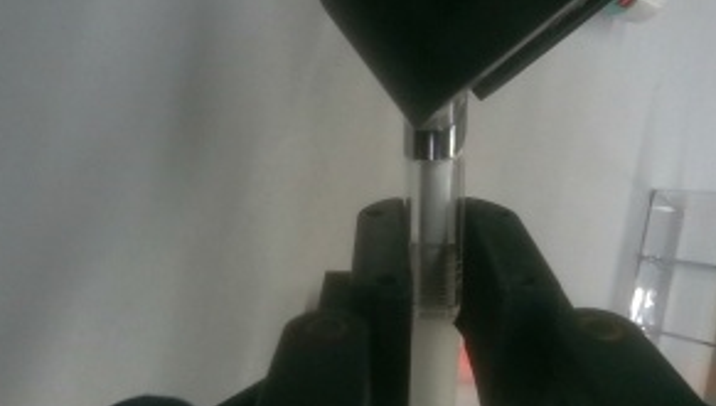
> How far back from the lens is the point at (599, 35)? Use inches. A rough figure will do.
about 10 inches
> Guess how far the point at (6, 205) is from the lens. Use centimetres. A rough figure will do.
about 11 centimetres
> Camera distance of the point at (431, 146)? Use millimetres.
about 87 millimetres
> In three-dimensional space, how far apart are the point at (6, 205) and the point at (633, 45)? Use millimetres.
about 293 millimetres
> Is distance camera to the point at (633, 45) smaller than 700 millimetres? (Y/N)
Y
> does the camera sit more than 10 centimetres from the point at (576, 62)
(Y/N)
Y
